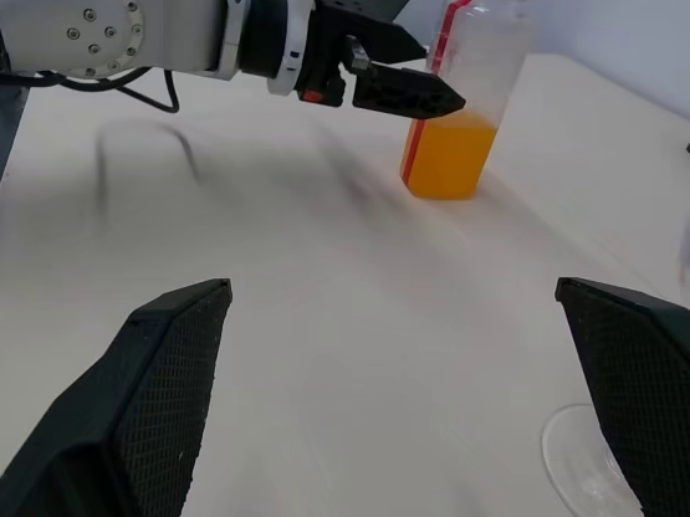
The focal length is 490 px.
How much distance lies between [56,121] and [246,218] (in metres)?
0.183

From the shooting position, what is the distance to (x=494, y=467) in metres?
0.203

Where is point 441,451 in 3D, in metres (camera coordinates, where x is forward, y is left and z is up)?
(0.205, -0.040, -0.081)

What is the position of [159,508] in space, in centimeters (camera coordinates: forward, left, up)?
(6.8, 2.6, -3.5)

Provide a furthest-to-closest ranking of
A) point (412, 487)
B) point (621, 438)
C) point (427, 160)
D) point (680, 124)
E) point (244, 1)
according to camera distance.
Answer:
point (680, 124), point (427, 160), point (244, 1), point (412, 487), point (621, 438)

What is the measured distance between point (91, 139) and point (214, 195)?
4.38 inches

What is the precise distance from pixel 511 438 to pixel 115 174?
0.921 ft

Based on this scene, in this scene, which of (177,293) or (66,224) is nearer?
(177,293)

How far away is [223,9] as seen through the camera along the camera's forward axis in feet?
0.888

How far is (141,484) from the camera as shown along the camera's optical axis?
0.063 metres

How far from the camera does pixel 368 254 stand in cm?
30.0

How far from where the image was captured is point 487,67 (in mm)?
325

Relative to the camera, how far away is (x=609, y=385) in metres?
0.085

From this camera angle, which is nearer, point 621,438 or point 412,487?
point 621,438

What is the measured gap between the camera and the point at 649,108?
2.182ft

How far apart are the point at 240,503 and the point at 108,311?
11.5 cm

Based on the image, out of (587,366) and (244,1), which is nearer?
(587,366)

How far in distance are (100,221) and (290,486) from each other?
0.619ft

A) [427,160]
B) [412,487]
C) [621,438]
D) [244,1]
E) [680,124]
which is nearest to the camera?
[621,438]

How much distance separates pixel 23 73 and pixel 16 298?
123mm

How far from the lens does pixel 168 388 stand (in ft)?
0.232

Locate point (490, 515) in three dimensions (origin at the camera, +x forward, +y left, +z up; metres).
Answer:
(0.187, -0.055, -0.098)

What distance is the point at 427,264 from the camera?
303 mm
